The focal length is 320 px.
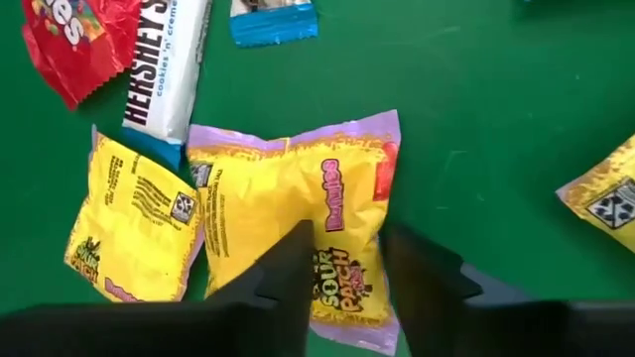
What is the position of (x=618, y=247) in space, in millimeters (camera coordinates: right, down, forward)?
(85, 20, 92)

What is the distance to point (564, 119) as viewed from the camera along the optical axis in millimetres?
93

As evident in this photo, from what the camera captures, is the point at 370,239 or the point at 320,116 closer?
the point at 370,239

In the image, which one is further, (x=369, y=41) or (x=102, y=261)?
(x=102, y=261)

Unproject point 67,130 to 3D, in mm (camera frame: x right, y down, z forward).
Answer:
(-133, -26, 166)

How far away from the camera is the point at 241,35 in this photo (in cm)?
12.3

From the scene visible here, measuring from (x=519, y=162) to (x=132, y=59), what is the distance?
156 millimetres

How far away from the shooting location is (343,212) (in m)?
0.097

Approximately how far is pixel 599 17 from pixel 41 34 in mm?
215

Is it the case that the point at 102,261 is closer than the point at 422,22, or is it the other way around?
the point at 422,22

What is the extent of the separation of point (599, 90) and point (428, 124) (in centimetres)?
4.6

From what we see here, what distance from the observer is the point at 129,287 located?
0.486 feet

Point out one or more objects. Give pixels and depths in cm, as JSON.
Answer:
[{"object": "red packet", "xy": [73, 40], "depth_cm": 14.1}, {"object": "yellow Sour Patch packet", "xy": [288, 188], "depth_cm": 10.0}, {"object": "printed name", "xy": [332, 268], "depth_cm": 10.2}]

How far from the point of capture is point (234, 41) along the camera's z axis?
125 millimetres

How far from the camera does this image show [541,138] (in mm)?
95

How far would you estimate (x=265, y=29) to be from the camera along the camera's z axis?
119mm

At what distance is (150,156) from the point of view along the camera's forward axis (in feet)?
0.477

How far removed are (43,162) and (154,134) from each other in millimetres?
94
